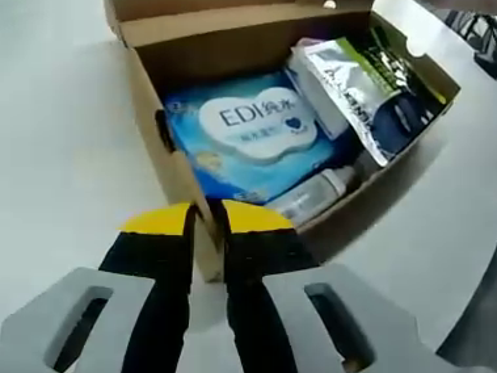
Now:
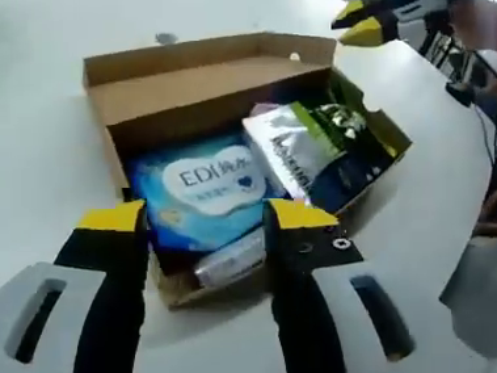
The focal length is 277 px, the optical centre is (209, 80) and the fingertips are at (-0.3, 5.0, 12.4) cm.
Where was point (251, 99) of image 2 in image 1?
[294, 34]
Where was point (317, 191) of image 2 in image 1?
[379, 128]
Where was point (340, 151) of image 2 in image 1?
[394, 90]
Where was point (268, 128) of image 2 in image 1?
[317, 60]
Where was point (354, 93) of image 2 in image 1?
[397, 37]
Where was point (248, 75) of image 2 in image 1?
[287, 13]
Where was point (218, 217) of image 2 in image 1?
[266, 162]
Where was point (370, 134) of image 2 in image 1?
[418, 79]
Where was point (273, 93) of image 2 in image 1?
[316, 31]
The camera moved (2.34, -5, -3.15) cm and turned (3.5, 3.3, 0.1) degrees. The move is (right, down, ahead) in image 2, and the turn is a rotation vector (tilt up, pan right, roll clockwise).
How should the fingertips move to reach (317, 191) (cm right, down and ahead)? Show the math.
Match in image 1: (379, 128)
Lens distortion: too large to triangulate
Estimated depth ≈ 21.8 cm
Right of the camera ≈ 9.6 cm
Down from the camera ≈ 9.8 cm
From the fingertips = (right, down, depth) − fingertips = (9.6, 9.8, 21.8) − (-0.3, 5.0, 12.4) = (9.9, 4.8, 9.4) cm
Between the fingers? no
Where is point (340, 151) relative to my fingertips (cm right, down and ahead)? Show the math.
Match in image 1: (394, 90)
Lens distortion: too large to triangulate
Estimated depth ≈ 25.1 cm
Right of the camera ≈ 13.2 cm
Down from the camera ≈ 7.2 cm
From the fingertips = (right, down, depth) − fingertips = (13.2, 7.2, 25.1) − (-0.3, 5.0, 12.4) = (13.5, 2.2, 12.7) cm
Between the fingers? no
